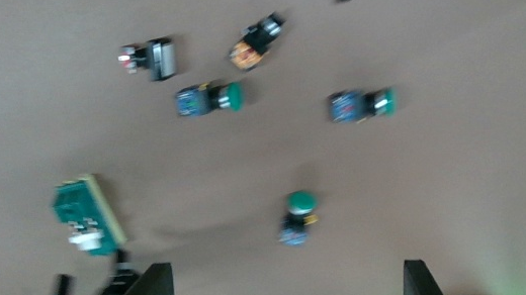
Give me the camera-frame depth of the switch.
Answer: 0.539 m.
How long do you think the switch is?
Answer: 0.123 m.
